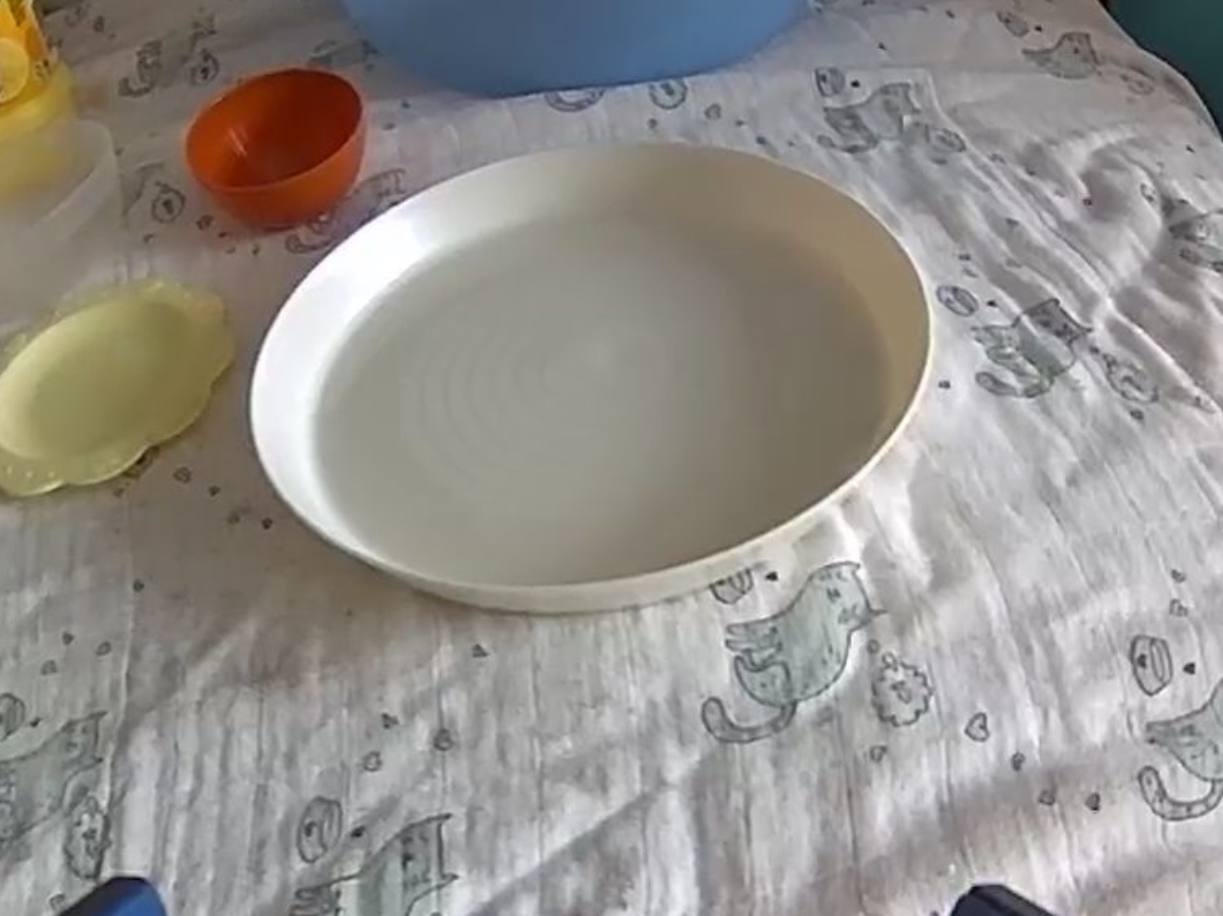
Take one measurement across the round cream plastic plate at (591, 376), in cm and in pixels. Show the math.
Real size ≈ 18.7 cm
Edges: (250, 425), (937, 332)
Size in the image = √((937 - 250)² + (425 - 332)²) = 693 px
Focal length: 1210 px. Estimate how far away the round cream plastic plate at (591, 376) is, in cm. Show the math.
Distance from the camera = focal length × real size / size in the image = 1210 × 18.7 / 693 = 32.7 cm
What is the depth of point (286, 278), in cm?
39.4
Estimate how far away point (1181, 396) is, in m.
0.300
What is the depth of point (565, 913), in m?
0.240
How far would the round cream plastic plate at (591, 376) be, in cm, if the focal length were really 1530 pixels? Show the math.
Distance from the camera = focal length × real size / size in the image = 1530 × 18.7 / 693 = 41.3 cm
